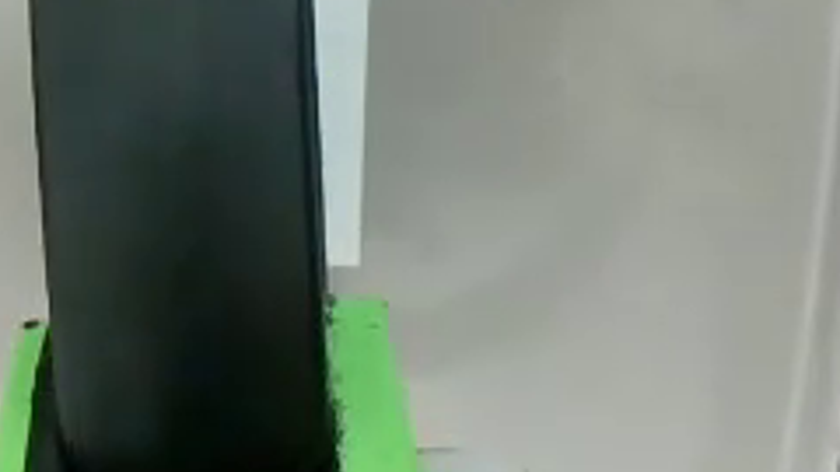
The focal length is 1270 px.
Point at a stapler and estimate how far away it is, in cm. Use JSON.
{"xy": [180, 270], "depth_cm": 12.5}
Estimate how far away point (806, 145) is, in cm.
19.4
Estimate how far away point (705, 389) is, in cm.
20.4
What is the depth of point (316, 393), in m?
0.13
